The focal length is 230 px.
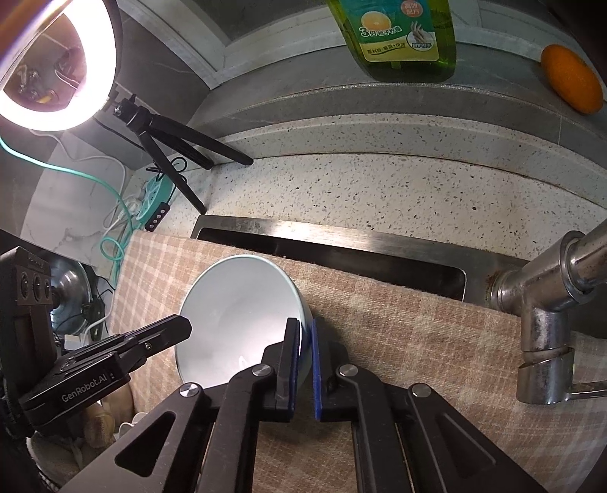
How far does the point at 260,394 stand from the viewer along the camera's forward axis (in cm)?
7.0

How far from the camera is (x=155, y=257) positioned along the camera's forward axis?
0.31 meters

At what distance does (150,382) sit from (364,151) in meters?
0.41

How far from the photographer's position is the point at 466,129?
0.15 meters

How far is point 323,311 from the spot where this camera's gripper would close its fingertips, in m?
0.05

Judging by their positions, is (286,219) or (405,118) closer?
(405,118)

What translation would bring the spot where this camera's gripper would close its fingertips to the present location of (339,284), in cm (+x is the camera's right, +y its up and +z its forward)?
(2.5, 2.1, 4.5)

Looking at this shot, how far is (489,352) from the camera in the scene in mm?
111

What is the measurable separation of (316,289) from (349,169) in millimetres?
143

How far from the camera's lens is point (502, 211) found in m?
0.16

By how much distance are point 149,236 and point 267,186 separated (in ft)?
0.75

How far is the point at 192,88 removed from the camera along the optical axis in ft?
0.94

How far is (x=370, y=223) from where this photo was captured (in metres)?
0.21

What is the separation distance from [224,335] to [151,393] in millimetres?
219

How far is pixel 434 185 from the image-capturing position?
0.635ft

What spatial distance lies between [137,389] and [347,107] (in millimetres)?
483

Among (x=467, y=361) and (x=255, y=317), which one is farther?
(x=255, y=317)

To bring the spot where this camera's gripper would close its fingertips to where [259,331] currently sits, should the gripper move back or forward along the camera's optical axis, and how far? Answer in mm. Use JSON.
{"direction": "forward", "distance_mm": 33}

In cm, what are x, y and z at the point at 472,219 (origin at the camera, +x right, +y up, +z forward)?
(15.2, 4.0, 17.0)

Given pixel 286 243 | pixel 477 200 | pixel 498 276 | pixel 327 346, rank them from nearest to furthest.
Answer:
pixel 327 346 → pixel 498 276 → pixel 477 200 → pixel 286 243

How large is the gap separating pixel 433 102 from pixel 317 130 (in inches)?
4.99

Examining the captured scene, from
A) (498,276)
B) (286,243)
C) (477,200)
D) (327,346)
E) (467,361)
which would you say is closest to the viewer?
(327,346)

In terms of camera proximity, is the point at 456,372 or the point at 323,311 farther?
the point at 323,311

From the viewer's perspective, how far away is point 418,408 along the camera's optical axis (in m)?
0.06

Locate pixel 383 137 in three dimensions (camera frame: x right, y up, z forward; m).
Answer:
(0.079, 0.128, 0.203)

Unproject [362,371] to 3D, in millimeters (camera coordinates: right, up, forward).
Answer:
(21, -40, 78)

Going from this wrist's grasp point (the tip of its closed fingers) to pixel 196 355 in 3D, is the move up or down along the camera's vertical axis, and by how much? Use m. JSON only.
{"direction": "down", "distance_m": 0.033}
